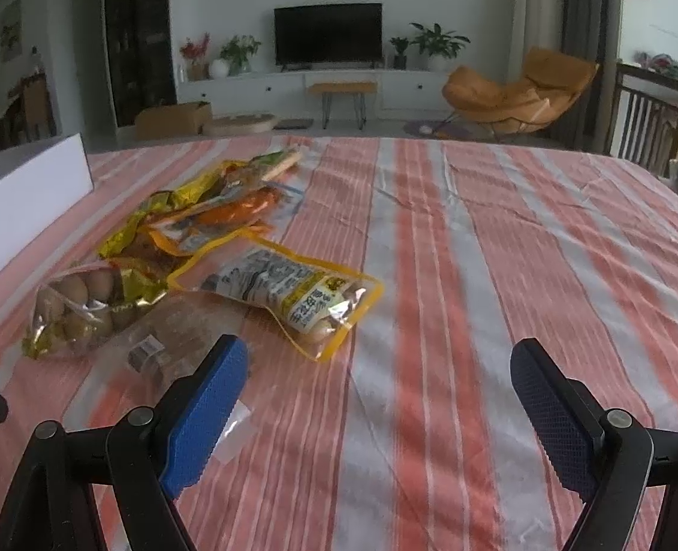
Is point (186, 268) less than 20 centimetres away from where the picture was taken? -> Nope
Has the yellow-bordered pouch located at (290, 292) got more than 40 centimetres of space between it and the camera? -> Nope
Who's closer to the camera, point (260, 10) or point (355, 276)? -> Point (355, 276)
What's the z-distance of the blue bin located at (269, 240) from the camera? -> Blue bin not found
